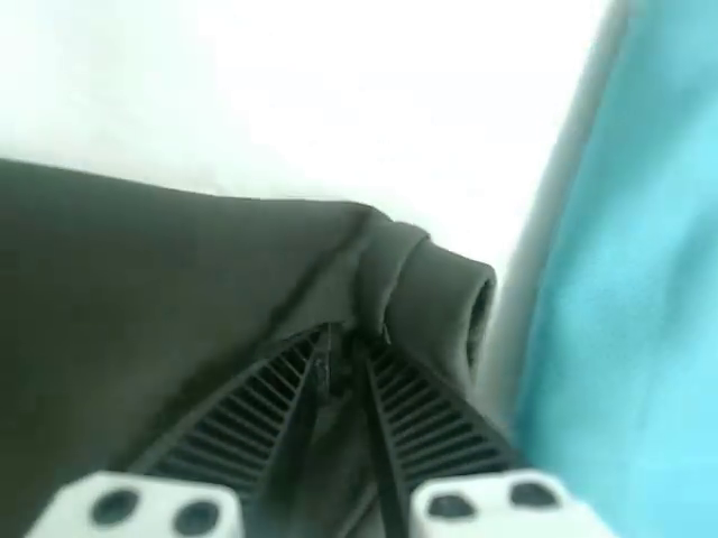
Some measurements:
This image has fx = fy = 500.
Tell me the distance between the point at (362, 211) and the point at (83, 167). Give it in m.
Around 0.069m
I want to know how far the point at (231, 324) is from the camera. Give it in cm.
Around 12.6cm
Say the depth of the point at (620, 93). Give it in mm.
Around 115mm
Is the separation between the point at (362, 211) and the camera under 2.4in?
No
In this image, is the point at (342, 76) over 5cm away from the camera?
Yes
